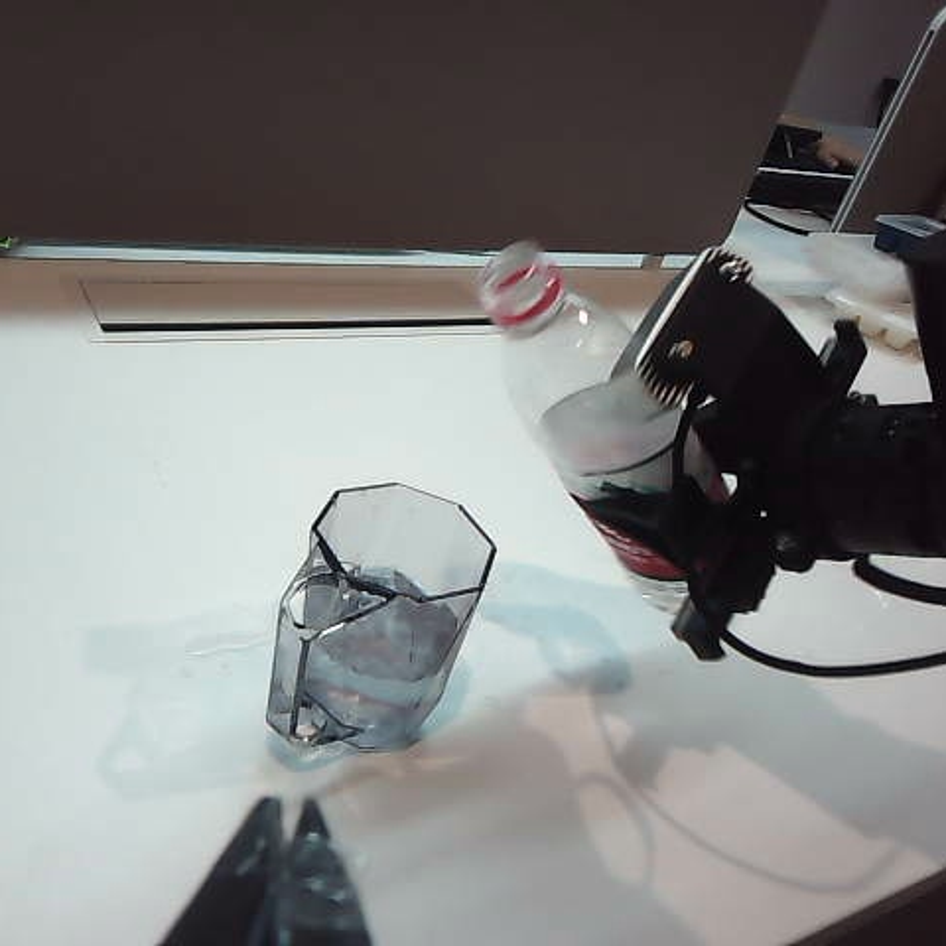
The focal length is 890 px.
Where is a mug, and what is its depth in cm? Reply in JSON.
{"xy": [379, 621], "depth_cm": 35.4}
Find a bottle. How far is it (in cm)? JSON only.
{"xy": [574, 385], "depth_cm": 36.1}
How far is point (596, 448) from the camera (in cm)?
36.9
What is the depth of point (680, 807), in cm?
42.3
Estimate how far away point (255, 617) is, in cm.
46.7
